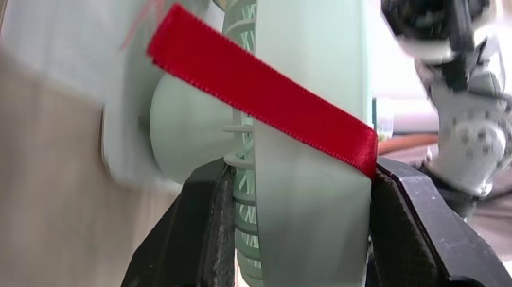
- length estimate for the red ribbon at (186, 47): 50 mm
